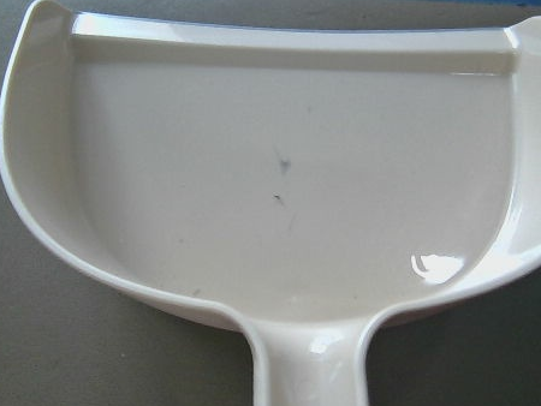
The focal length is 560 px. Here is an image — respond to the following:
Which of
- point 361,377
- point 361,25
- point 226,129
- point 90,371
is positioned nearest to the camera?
point 361,377

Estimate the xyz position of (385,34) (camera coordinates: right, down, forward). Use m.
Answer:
(0.055, -0.081, 0.274)

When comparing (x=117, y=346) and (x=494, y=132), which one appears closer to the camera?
(x=117, y=346)

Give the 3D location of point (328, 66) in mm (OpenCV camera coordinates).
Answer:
(27, -64, 267)

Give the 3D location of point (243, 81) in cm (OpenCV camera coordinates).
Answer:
(-1.3, -5.6, 26.3)

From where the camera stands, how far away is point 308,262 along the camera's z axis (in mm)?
235

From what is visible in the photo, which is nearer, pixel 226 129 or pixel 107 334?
pixel 107 334

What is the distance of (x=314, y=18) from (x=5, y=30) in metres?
0.155

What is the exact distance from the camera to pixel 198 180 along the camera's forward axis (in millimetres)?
245

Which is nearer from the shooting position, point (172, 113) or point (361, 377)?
point (361, 377)

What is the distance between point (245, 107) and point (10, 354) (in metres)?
0.146

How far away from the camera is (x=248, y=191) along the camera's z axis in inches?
9.62

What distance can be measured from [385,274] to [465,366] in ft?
0.178

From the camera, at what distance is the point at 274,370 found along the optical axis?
154 mm

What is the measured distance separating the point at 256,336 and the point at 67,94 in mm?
159

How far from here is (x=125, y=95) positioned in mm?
258

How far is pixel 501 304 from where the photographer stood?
0.249m

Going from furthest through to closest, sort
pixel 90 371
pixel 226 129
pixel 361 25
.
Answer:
pixel 361 25
pixel 226 129
pixel 90 371

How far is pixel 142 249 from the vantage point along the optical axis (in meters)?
0.235

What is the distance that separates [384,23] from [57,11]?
162 millimetres

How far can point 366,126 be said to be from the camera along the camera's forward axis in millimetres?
257

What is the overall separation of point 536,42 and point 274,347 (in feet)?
0.671

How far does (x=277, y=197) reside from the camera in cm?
24.4
